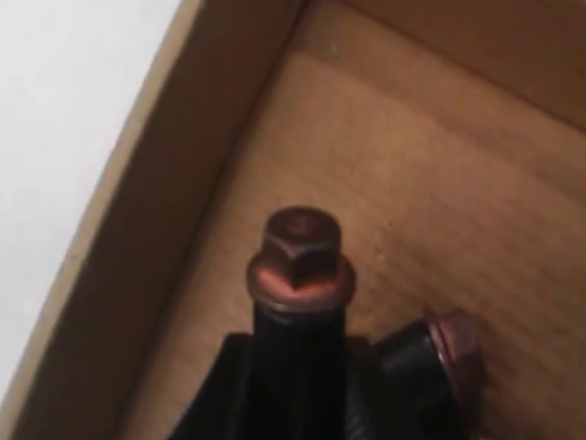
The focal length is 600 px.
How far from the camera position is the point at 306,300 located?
9.0cm

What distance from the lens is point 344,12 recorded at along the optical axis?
162 millimetres

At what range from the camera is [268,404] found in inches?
3.94

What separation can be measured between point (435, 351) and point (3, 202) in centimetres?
14.3

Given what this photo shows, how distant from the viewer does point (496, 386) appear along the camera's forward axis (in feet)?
0.475

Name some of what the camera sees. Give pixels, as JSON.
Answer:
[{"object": "box wall", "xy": [141, 235]}]

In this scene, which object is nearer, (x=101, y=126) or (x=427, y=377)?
(x=427, y=377)

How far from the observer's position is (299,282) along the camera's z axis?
90mm

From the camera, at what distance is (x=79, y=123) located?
192 mm

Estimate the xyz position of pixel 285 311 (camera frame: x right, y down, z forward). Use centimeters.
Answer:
(-0.1, 1.4, 9.0)

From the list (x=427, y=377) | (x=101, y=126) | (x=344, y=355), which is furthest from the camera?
(x=101, y=126)

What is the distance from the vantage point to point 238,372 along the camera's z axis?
9.5 centimetres

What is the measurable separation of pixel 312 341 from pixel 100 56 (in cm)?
13.9

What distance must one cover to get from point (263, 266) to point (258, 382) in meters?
0.020

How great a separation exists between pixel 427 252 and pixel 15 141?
13.7 centimetres

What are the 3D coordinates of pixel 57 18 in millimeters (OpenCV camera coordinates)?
(-78, -67, 200)

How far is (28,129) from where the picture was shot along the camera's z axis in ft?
0.647

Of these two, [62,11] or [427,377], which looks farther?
[62,11]
